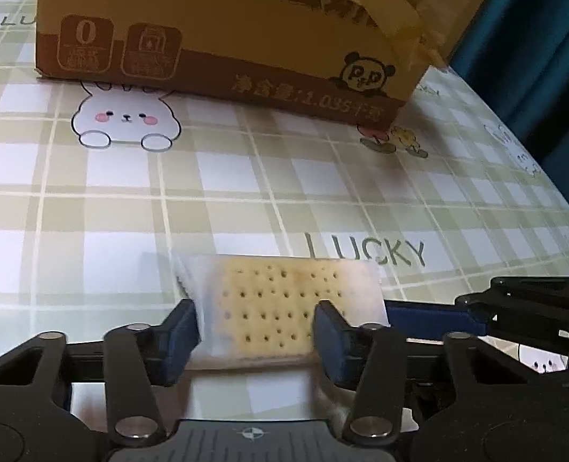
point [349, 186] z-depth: 27.6cm
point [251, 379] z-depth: 16.3cm
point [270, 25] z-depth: 23.6cm
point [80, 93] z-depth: 23.4cm
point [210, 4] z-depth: 21.4cm
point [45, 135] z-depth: 20.2cm
